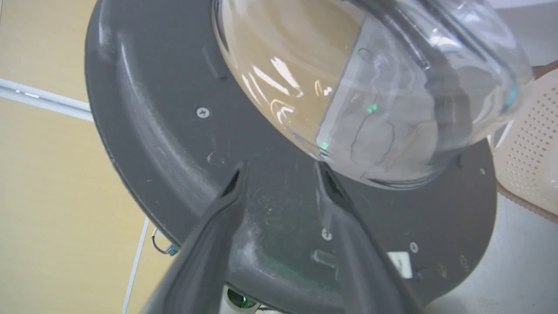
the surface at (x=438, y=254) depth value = 17.1 centimetres
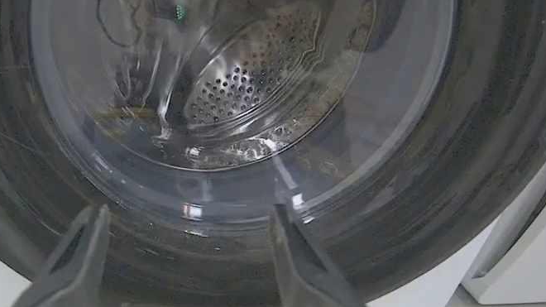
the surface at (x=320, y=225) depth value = 37.9 centimetres
